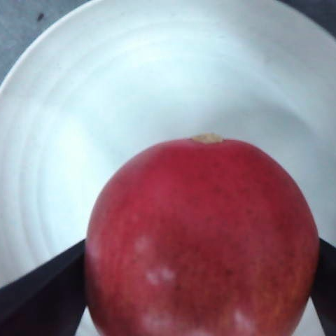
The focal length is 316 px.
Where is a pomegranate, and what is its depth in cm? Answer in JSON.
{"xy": [201, 238], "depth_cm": 8.1}
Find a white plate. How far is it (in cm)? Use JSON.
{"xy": [110, 92], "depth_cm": 16.9}
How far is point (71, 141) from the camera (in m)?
0.171
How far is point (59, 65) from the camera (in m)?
0.160
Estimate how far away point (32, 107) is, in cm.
16.6
